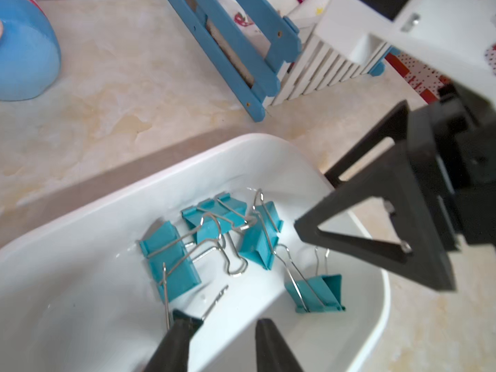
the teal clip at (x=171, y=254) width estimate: 3.3 cm.
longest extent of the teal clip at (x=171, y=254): 5.0 cm.
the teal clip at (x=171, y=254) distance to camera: 18.5 cm.
